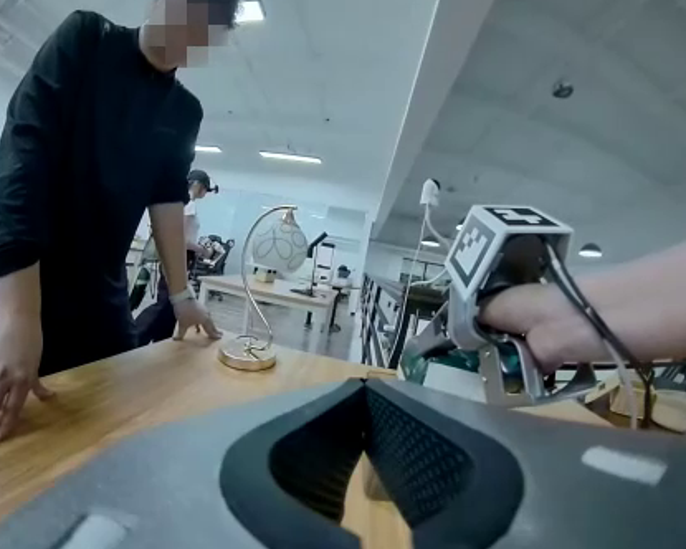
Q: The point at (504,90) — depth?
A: The scene depth at the point at (504,90) is 7.3 ft.
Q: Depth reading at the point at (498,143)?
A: The estimated depth of the point at (498,143) from the camera is 10.7 ft.
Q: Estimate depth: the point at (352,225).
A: The point at (352,225) lies at roughly 17.4 ft from the camera.
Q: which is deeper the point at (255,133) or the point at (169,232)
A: Measured from the camera, the farther of the point at (255,133) and the point at (169,232) is the point at (255,133).
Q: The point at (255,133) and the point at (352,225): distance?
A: Between the point at (255,133) and the point at (352,225), the distance is 9.5 ft.
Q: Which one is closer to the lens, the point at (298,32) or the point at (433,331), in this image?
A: From the camera's viewpoint, the closer of the point at (298,32) and the point at (433,331) is the point at (433,331).
